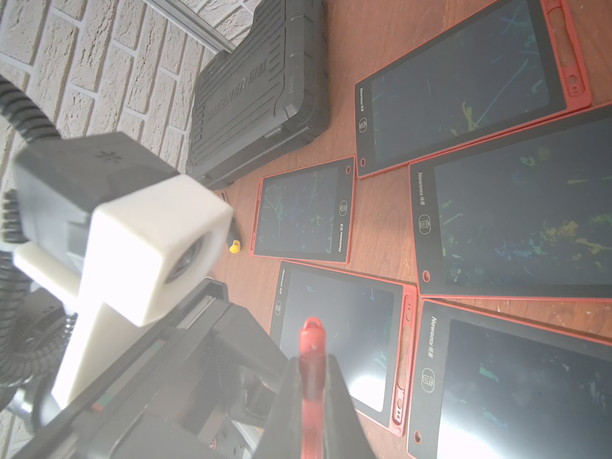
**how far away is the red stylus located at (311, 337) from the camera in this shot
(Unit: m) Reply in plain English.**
That's 0.088 m.

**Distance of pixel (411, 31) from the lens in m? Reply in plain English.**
0.328 m from the camera.

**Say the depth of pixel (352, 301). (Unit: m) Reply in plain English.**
About 0.323 m.

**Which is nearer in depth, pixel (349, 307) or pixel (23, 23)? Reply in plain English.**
It's pixel (349, 307).

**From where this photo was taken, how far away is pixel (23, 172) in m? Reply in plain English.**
0.069 m, roughly.

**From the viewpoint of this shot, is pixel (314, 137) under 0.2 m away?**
nope

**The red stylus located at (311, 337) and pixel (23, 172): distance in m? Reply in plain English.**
Just about 0.091 m.

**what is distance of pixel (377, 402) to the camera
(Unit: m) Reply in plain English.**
Estimated at 0.282 m.

